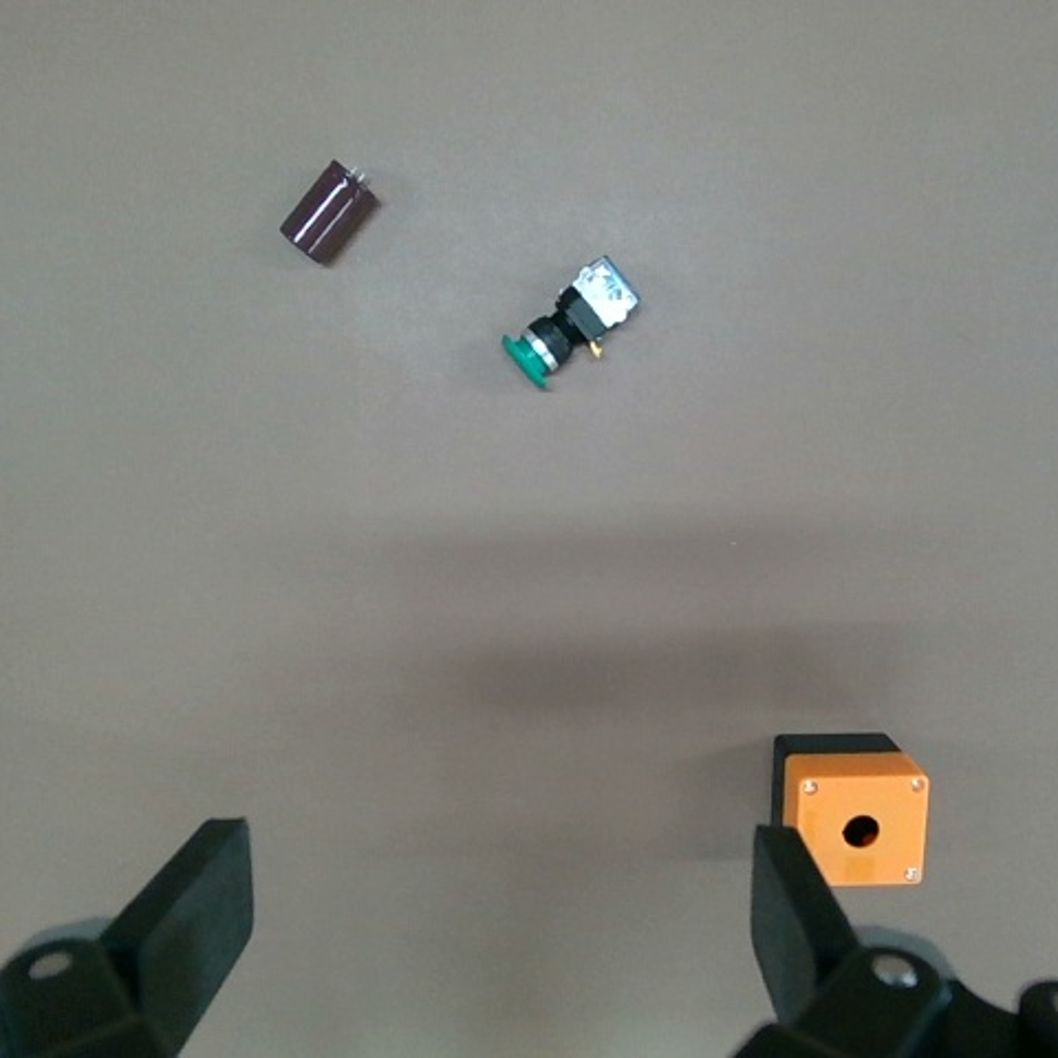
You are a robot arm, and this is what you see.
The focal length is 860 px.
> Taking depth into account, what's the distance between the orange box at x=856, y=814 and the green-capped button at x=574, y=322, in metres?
0.334
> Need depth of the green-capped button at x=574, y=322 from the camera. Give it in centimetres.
49.0
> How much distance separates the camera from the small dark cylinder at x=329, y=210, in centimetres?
47.9
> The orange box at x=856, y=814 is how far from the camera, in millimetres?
505
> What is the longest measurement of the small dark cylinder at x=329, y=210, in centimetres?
5.3
